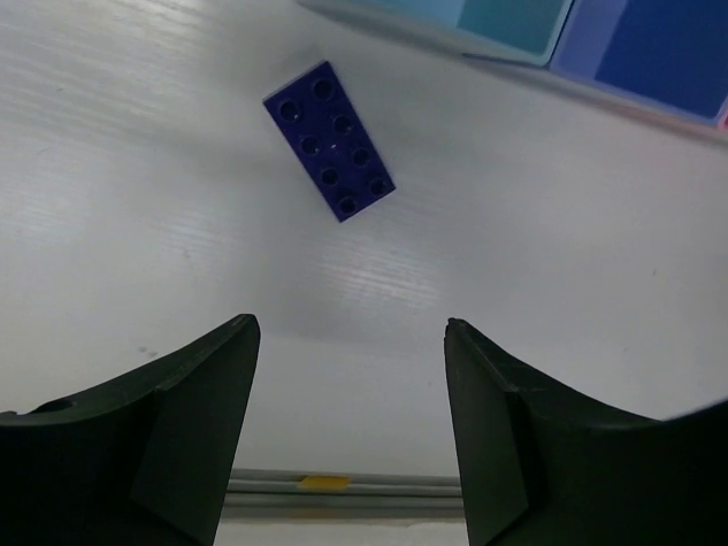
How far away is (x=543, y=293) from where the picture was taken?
275 millimetres

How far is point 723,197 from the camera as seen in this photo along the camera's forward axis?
0.272 m

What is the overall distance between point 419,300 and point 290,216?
0.088 metres

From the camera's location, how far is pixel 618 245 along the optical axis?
271 millimetres

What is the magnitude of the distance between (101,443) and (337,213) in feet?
0.512

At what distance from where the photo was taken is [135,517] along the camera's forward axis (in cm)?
7.7

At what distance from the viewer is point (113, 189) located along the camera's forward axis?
0.191 meters

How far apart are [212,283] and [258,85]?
9.5 cm

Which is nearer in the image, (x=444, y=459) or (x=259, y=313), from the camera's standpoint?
(x=259, y=313)

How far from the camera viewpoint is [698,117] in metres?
0.157

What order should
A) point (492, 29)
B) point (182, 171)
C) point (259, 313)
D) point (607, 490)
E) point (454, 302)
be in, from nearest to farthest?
point (607, 490)
point (492, 29)
point (182, 171)
point (259, 313)
point (454, 302)

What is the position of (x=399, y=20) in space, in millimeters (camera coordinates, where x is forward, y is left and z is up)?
(185, -15, 104)

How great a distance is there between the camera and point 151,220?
0.657 feet

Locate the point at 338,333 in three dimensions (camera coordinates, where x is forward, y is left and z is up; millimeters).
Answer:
(253, 14, -34)

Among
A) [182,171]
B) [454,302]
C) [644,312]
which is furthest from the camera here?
[644,312]

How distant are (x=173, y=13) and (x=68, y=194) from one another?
8.5cm

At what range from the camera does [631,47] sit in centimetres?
19.5

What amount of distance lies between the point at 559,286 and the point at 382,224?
124 millimetres

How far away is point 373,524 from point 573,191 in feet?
0.899

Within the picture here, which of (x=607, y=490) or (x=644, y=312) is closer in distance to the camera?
(x=607, y=490)

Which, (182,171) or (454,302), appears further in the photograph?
(454,302)

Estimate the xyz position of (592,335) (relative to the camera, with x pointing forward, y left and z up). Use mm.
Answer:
(303, -155, -42)

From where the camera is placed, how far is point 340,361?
0.263 meters
